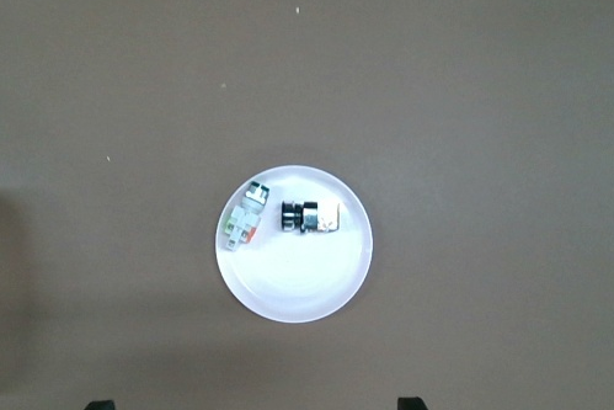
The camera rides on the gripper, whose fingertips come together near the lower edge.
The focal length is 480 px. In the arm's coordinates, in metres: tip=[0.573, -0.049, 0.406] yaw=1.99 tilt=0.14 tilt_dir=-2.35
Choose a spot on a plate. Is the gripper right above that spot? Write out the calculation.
Plate: at (294, 276)
Going straight down, the gripper lands at: (293, 287)
Error right in the image ≈ 0.002 m
Error up in the image ≈ 0.014 m
Image right, in the arm's axes = (cos(yaw), sin(yaw)) = (cos(1.99), sin(1.99)) = (-0.407, 0.913)
Image up, in the arm's axes = (-sin(yaw), cos(yaw)) = (-0.913, -0.407)
Move = error right × image right + error up × image up = 0.002 × (-0.407, 0.913) + 0.014 × (-0.913, -0.407) = (-0.014, -0.004) m
Target = tip + move = (0.573, -0.049) + (-0.014, -0.004) = (0.559, -0.053) m
Length of the move = √((-0.014)² + (-0.004)²) = 0.015 m
Lined up (within 0.02 m)? 0.015 < 0.02, so yes
